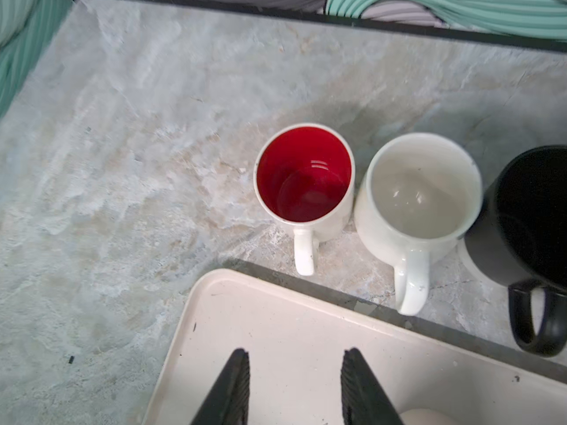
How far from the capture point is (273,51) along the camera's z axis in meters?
0.386

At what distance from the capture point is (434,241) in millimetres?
202

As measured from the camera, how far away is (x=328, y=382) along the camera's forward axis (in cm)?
26.7

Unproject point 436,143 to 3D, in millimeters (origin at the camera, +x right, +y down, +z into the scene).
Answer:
(118, -50, 222)

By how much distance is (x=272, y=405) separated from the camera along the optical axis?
10.69 inches

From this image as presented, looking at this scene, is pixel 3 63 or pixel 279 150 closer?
pixel 279 150

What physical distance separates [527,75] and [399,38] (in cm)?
14.5

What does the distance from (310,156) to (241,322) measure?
16.4cm

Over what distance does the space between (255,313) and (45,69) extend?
18.92 inches

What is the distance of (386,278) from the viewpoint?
0.930 ft

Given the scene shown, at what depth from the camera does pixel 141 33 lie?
0.444 m

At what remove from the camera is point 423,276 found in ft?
0.686

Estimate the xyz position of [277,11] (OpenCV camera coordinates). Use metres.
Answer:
(-0.007, -0.274, 0.417)

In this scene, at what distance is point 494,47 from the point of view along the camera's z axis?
32.6 cm

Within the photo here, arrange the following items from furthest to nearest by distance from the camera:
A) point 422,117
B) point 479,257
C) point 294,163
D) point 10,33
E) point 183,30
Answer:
1. point 10,33
2. point 183,30
3. point 422,117
4. point 294,163
5. point 479,257

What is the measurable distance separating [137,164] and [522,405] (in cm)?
44.2

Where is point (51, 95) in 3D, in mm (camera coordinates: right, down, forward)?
(-340, -163, 442)

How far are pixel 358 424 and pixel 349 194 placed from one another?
0.174m

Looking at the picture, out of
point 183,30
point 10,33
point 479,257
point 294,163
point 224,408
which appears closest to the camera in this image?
point 224,408

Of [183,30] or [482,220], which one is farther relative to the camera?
[183,30]

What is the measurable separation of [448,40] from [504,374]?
33.1 cm

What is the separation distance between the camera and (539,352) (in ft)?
0.621

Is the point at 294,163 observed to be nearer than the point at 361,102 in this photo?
Yes
